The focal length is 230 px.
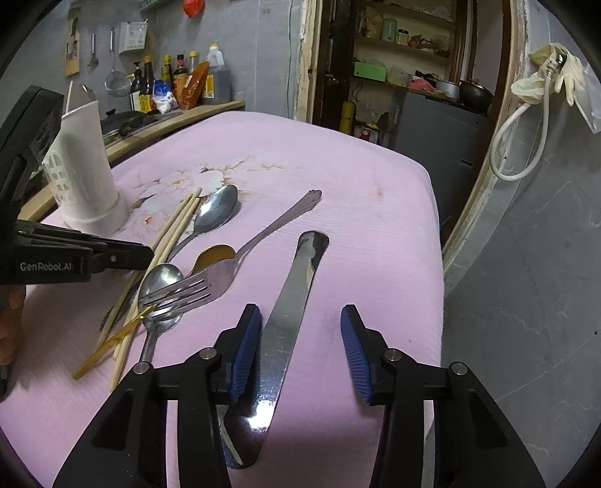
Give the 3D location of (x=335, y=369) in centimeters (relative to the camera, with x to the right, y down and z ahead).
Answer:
(2.0, 6.2, 10.8)

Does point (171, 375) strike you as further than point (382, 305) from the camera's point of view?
No

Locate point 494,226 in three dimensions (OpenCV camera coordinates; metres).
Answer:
(0.761, -0.092, 0.649)

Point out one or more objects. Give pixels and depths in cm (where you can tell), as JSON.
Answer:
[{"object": "holder", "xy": [86, 180]}, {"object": "small spoon", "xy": [162, 278], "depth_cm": 12.9}, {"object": "gold spoon", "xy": [214, 253], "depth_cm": 14.7}, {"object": "table knife", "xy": [289, 319], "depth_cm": 12.9}, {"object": "pink table", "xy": [376, 188], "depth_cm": 24.6}, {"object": "fork", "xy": [195, 289], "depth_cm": 13.3}]

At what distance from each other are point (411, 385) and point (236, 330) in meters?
0.074

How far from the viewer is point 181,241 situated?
0.177m

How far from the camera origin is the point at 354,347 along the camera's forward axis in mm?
97

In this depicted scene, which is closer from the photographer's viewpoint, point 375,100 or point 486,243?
point 486,243

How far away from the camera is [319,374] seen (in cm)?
10.6

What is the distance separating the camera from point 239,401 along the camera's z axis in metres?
0.095

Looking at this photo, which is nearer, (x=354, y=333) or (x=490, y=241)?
(x=354, y=333)

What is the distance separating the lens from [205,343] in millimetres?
117

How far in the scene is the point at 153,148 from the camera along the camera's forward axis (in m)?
0.333

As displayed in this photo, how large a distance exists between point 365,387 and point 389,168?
11.74 inches

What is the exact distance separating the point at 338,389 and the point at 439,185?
1.222 metres

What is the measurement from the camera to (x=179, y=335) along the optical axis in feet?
0.386

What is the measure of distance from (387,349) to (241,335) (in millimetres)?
60

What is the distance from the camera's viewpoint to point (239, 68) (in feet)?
2.105
